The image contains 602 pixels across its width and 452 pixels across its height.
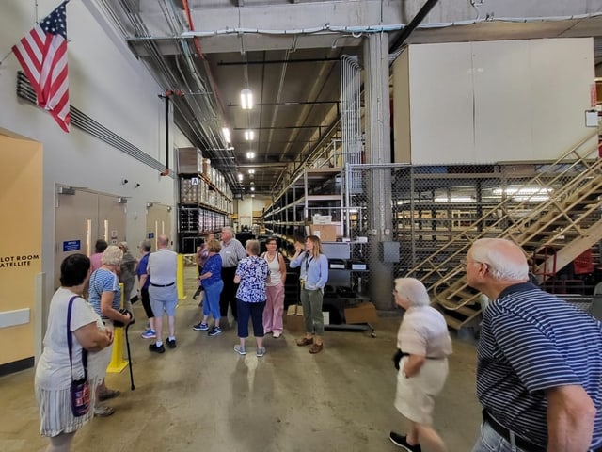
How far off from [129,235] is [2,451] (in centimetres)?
402

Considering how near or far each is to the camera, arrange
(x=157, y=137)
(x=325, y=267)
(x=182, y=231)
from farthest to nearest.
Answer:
1. (x=182, y=231)
2. (x=157, y=137)
3. (x=325, y=267)

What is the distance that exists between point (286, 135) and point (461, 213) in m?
8.33

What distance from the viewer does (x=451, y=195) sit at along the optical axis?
626 cm

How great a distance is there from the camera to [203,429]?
2402 millimetres

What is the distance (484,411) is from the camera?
1.18 meters

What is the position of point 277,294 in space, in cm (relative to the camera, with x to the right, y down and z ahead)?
(-37, 106, 435)

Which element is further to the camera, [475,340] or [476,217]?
[476,217]

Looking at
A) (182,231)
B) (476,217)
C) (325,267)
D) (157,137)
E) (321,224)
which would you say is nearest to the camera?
(325,267)

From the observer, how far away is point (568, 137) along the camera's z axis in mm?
5582

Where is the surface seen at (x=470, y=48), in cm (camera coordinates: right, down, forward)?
(341, -356, 565)

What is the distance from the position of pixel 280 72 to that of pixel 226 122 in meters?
2.63

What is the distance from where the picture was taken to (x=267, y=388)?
2.99 meters

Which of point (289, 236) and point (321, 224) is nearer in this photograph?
point (321, 224)

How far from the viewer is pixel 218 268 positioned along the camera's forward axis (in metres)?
4.50

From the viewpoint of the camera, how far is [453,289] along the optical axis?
5262 millimetres

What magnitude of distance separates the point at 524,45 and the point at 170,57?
7.66 m

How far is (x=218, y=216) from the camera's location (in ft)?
47.7

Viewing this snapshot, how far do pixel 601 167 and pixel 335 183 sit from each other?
16.3ft

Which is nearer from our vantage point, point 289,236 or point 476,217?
point 476,217

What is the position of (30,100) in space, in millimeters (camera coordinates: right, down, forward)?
(-3091, -1435, 3213)

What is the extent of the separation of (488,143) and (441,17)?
2.72 metres

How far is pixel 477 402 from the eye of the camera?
2783mm
